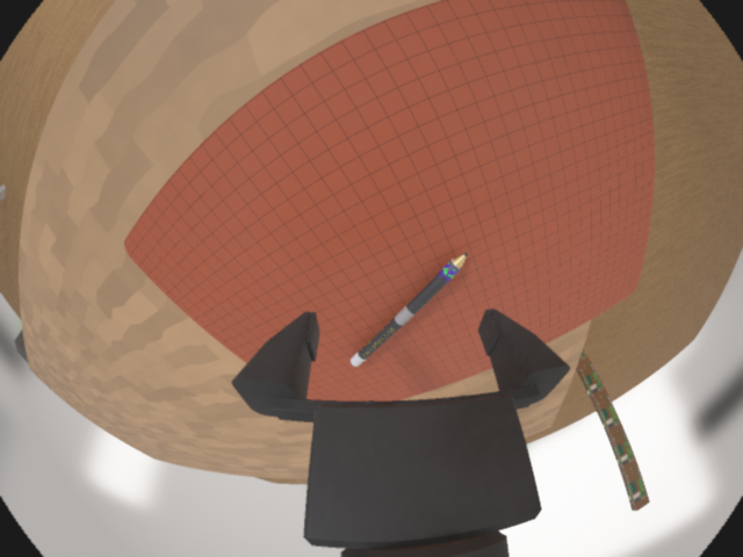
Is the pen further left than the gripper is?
No.
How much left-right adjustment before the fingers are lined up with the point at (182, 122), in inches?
4.9 inches left.
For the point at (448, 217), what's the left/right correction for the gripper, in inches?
1.2 inches right.
